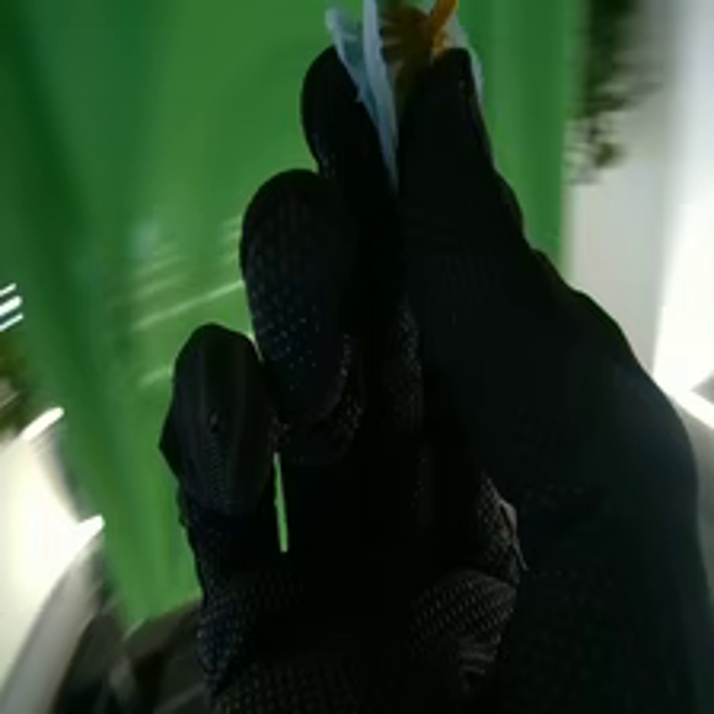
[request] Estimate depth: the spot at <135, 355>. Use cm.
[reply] 124.7
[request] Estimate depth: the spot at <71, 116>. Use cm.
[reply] 108.0
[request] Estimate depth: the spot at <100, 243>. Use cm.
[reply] 115.6
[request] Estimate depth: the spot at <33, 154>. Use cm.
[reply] 106.5
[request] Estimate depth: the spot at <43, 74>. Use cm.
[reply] 104.9
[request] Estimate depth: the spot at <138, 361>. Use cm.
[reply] 125.3
